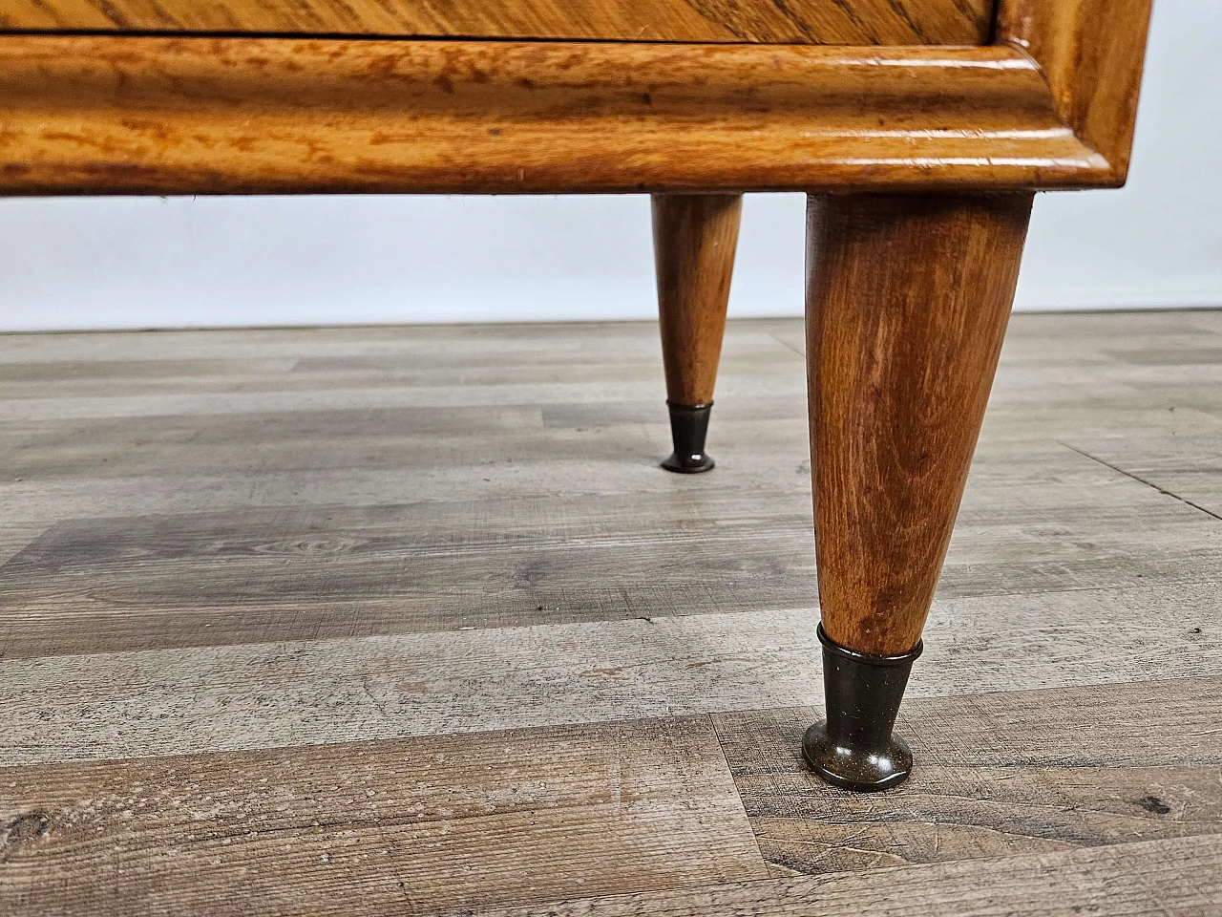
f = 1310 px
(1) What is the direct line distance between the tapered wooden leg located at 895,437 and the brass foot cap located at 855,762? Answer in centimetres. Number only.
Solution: 9.3
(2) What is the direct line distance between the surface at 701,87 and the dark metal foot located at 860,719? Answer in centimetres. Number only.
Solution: 16.9
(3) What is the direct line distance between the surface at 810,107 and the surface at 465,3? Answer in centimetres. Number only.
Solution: 7.4
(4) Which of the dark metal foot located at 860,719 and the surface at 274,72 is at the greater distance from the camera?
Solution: dark metal foot located at 860,719
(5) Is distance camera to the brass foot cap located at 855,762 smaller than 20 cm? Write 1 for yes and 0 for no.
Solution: 0
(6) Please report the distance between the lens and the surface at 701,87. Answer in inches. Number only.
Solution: 10.7
